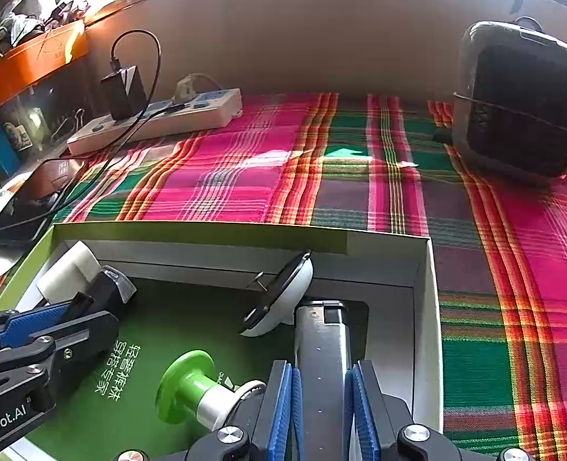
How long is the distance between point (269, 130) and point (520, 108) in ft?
0.778

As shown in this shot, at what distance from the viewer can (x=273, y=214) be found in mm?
221

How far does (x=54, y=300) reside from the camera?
6.10 inches

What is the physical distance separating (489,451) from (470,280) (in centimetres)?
9.5

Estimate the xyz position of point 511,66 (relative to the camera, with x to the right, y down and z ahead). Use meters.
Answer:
(0.164, -0.135, 0.183)

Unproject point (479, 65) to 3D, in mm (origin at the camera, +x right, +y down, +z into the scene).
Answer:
(142, -136, 198)

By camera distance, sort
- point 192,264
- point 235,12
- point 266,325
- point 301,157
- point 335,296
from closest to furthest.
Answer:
1. point 266,325
2. point 335,296
3. point 192,264
4. point 301,157
5. point 235,12

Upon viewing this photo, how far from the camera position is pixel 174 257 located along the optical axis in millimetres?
182

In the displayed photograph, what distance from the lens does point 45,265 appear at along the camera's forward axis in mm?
188

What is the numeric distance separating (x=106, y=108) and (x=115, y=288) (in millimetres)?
567

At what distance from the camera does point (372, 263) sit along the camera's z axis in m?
0.152

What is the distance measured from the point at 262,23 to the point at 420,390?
19.08 inches

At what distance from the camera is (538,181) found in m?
0.218

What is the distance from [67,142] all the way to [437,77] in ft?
1.713

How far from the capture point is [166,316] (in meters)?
0.164

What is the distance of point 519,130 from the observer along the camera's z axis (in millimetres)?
205

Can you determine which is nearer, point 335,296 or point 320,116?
point 335,296

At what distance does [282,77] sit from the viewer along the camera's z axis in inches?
17.90

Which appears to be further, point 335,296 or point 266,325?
point 335,296

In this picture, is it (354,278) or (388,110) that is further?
(388,110)

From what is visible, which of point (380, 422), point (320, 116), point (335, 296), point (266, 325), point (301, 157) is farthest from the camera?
point (320, 116)

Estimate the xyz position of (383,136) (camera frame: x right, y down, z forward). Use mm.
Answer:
(94, -94, 302)

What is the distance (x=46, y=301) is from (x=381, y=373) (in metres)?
0.190
